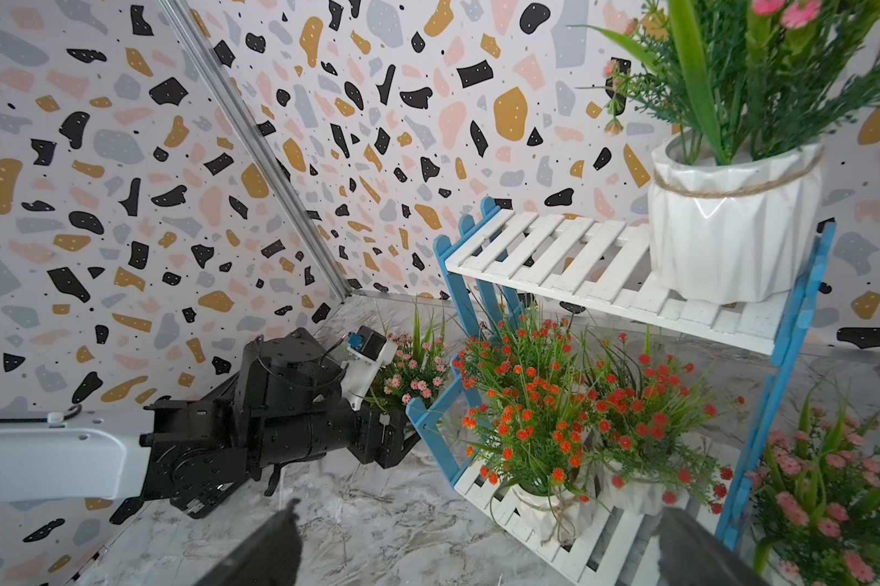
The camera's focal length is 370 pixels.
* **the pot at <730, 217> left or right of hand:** right
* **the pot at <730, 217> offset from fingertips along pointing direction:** 139mm
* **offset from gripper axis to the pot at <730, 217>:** 133mm right; 45mm up
